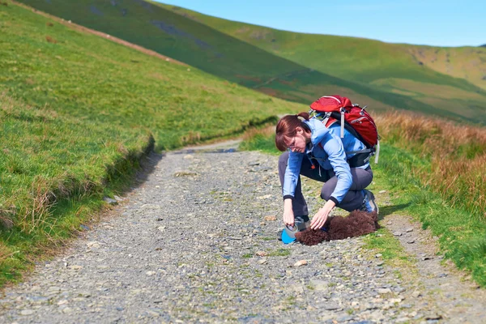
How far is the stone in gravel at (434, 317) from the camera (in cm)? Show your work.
Edge pixels: (425, 318), (442, 317)
True size ≈ 14.9 cm
Apparent size = √((442 - 425)² + (318 - 317)²) = 17 px
Focal length ≈ 550 px
Depth = focal length · true size / apparent size = 550 · 14.9 / 17 = 482.1 cm
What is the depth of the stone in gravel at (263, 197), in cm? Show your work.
Edge pixels: (256, 198), (271, 195)
True size ≈ 29.8 cm
Apparent size = √((271 - 256)² + (198 - 195)²) = 15 px
Depth = focal length · true size / apparent size = 550 · 29.8 / 15 = 1092.7 cm
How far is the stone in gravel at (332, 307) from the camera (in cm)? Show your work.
Edge pixels: (324, 307), (339, 307)
True size ≈ 14.1 cm
Apparent size = 339 - 324 = 15 px
Depth = focal length · true size / apparent size = 550 · 14.1 / 15 = 517.0 cm
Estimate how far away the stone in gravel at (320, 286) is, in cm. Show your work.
Edge pixels: (310, 284), (328, 284)
True size ≈ 19.0 cm
Apparent size = 328 - 310 = 18 px
Depth = focal length · true size / apparent size = 550 · 19.0 / 18 = 580.6 cm
